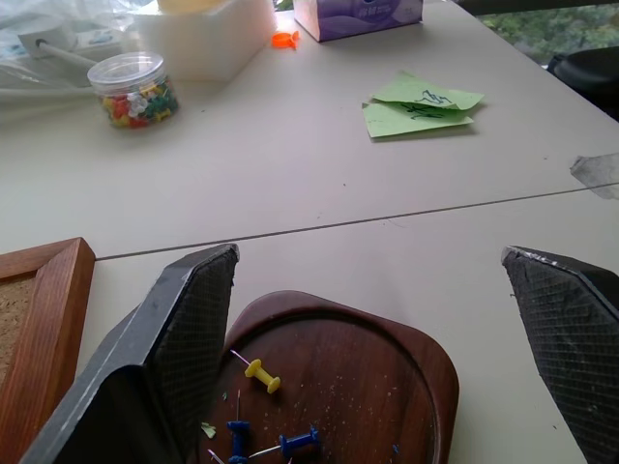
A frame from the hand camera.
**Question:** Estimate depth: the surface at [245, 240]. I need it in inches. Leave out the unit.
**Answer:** 8.7

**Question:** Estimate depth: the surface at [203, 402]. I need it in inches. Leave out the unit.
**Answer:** 2.9

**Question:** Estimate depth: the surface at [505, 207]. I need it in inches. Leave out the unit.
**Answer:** 8.9

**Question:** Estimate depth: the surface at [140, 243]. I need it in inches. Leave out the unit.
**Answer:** 8.8

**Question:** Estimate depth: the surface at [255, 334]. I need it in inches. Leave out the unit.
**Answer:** 6.6

